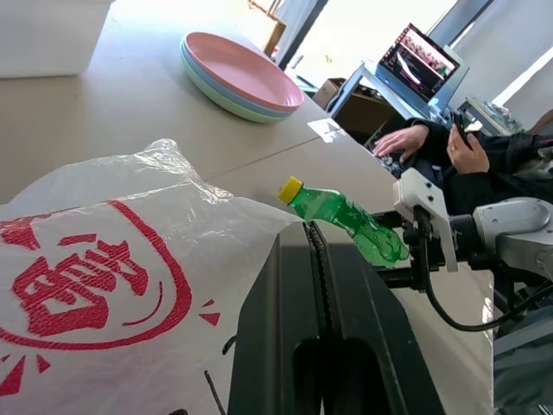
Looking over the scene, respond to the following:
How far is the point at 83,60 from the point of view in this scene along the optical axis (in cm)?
33.6

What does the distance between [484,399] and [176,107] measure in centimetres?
49.3

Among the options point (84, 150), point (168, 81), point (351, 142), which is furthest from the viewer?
point (351, 142)

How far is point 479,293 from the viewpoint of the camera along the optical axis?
0.536 meters

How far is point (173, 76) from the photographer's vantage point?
457 millimetres

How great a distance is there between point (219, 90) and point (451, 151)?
685mm

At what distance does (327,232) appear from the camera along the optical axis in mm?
86

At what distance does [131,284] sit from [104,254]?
0.015 m

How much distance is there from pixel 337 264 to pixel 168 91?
419mm

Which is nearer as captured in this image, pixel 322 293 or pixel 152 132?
pixel 322 293

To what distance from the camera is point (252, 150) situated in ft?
1.474

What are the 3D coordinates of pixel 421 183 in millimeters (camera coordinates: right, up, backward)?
(133, 23, -310)

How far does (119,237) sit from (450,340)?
0.421 metres

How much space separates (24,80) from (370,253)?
358 millimetres

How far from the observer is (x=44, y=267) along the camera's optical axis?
121 millimetres

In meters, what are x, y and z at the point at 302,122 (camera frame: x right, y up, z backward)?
(0.048, 0.153, -0.602)

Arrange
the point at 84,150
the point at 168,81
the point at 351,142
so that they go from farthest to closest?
the point at 351,142 > the point at 168,81 > the point at 84,150

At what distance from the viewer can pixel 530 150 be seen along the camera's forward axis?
0.839m

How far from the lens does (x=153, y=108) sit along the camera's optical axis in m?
0.390

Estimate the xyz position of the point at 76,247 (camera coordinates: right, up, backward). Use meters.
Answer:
(-0.073, -0.014, -0.125)

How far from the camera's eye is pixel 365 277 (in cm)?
7.0

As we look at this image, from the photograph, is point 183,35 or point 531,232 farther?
point 183,35

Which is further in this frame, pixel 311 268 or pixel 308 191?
pixel 308 191
